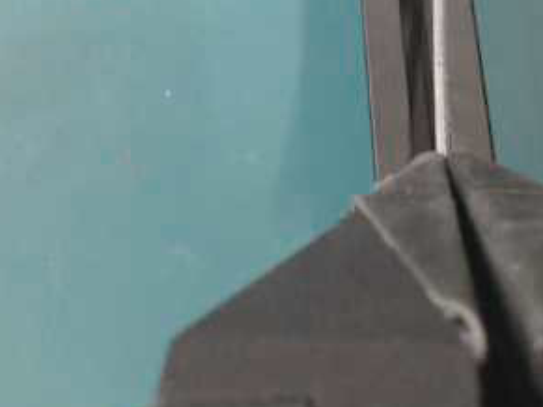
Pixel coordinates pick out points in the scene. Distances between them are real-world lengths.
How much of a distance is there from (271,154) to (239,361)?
161mm

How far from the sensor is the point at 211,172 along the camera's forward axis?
24.2 cm

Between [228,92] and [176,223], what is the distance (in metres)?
0.03

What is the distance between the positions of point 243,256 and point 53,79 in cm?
6.1

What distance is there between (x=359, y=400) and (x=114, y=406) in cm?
14.8

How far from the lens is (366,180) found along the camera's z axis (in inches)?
9.30

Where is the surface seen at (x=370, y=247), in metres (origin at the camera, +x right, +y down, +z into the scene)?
(0.009, 0.004, 0.109)

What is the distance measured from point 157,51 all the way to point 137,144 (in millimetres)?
23

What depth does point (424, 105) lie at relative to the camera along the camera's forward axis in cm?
20.3

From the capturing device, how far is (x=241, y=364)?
83mm

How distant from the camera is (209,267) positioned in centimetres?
23.2

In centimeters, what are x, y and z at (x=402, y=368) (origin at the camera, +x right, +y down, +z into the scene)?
(0.9, 1.1, 8.1)

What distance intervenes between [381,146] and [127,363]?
0.211 feet

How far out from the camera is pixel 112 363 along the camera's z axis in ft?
0.74

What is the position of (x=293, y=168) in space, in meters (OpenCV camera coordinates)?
(0.004, -0.007, 0.240)

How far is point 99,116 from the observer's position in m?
0.25

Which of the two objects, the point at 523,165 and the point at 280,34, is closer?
the point at 523,165

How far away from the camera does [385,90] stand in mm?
202

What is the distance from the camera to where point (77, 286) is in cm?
23.4
